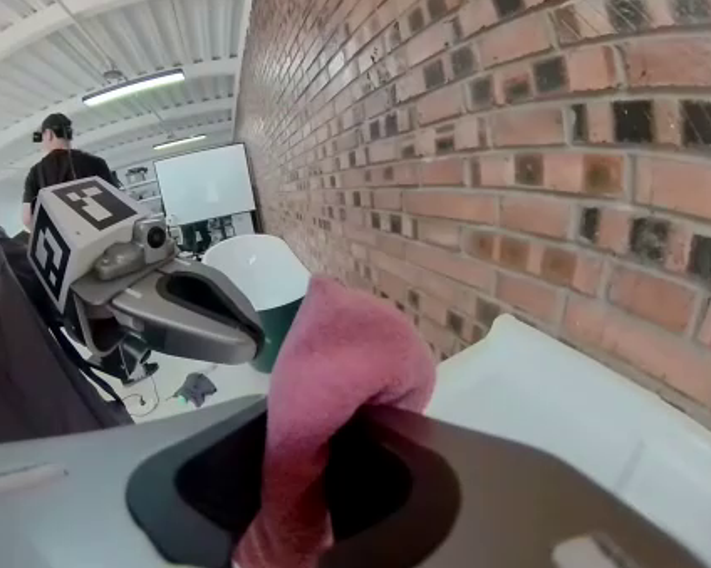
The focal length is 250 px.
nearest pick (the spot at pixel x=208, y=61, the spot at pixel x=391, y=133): The spot at pixel x=391, y=133.
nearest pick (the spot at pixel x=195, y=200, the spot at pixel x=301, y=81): The spot at pixel x=301, y=81.
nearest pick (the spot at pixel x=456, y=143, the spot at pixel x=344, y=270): The spot at pixel x=456, y=143.
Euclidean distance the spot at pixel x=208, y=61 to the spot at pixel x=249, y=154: 149.0 cm.
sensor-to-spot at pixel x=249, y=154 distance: 279.7 cm.
